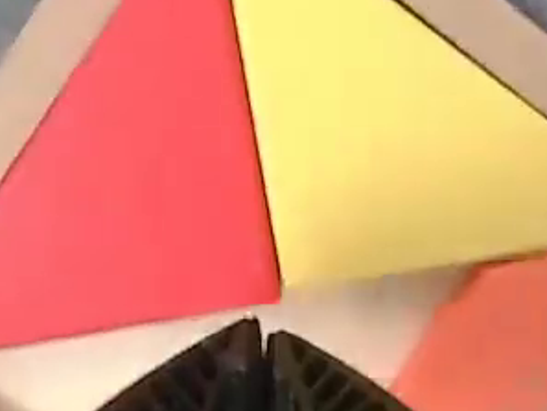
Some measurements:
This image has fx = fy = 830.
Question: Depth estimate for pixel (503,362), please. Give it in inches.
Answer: 5.7 in

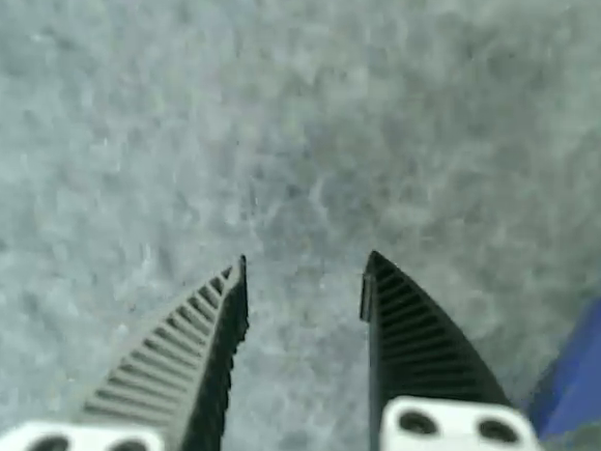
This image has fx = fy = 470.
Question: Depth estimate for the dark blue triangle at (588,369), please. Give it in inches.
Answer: 5.5 in

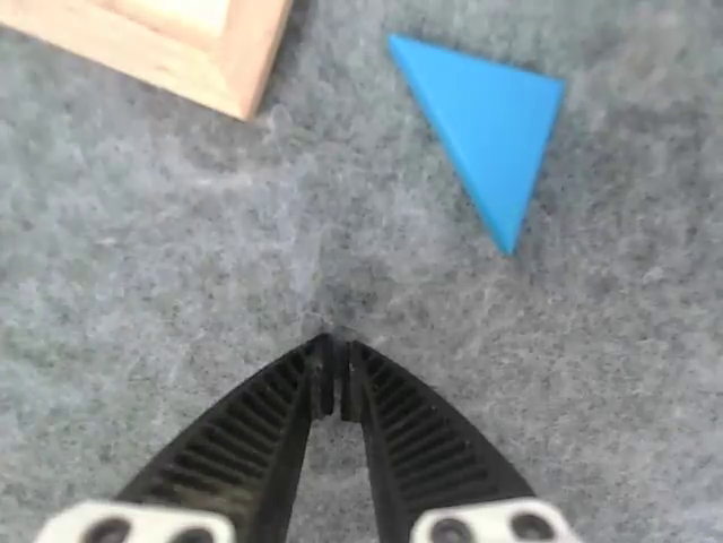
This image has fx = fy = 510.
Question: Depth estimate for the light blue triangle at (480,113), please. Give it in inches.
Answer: 3.8 in

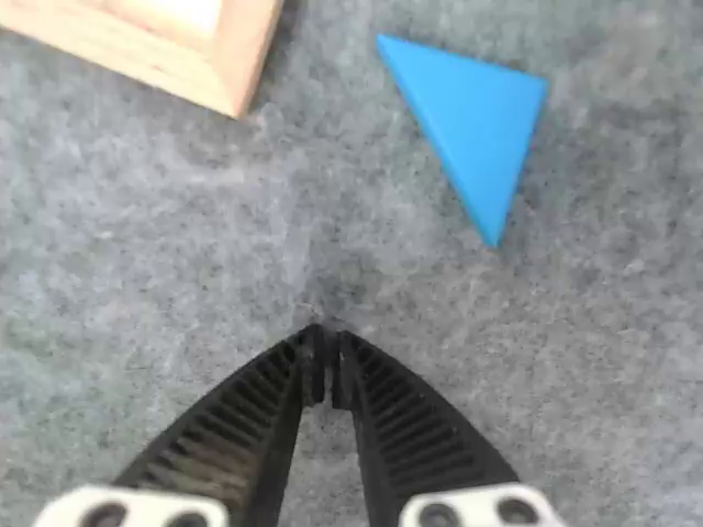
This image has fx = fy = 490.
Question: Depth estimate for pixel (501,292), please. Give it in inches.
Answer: 4.6 in

